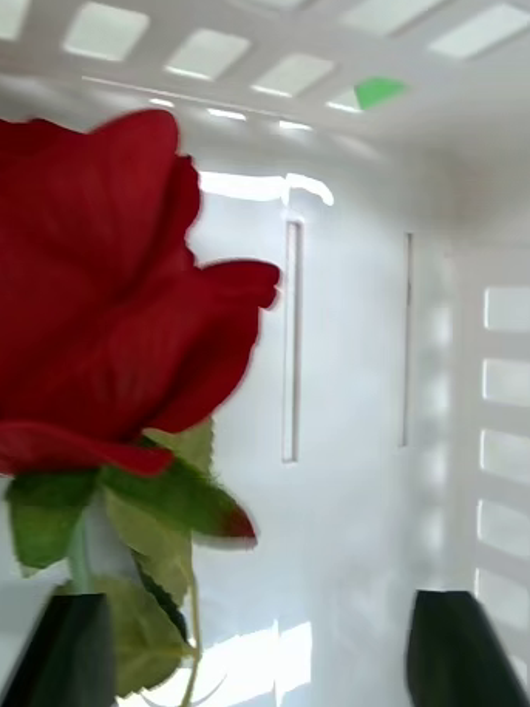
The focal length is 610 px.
Of the point at column 139, row 8 and the point at column 320, row 130, nearest the camera position is the point at column 139, row 8.
For the point at column 366, row 215 versus the point at column 425, row 87, the deeper object is the point at column 366, row 215.
Comparing how far the point at column 380, row 399 and the point at column 231, row 122 are from the camera, the nearer is the point at column 231, row 122.
Measured from the camera, the point at column 393, row 31 is 0.130 m away.
A string stretched from the point at column 393, row 31 to the point at column 231, row 122 would measure 0.057 m.
